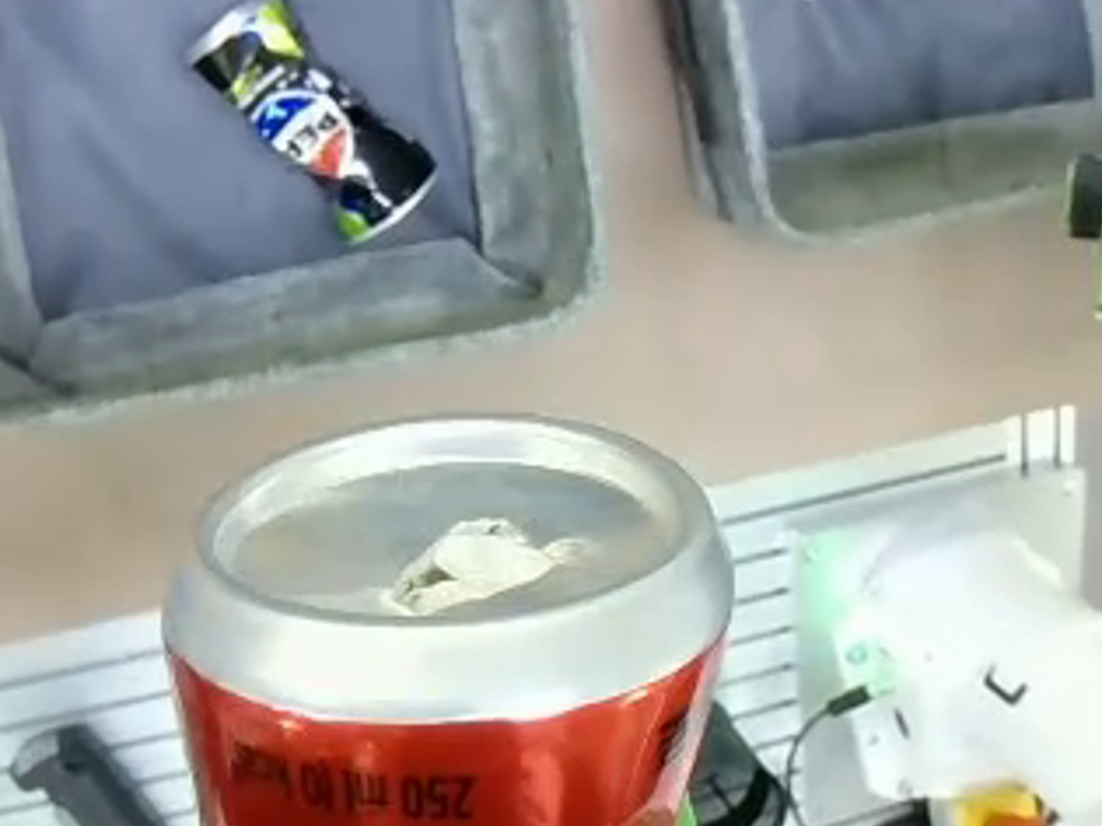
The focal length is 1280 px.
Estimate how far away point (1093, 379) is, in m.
0.670
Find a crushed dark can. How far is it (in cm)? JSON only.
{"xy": [302, 110], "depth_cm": 50.7}
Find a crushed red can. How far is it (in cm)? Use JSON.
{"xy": [449, 628], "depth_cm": 9.3}
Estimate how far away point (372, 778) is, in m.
0.096
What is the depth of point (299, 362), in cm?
52.9
